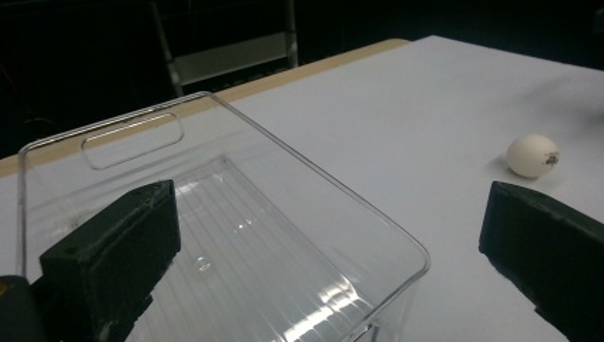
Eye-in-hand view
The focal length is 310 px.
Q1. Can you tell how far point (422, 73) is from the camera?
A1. Around 0.521 m

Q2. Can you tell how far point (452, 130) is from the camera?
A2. Around 0.379 m

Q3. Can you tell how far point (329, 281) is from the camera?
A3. Around 0.226 m

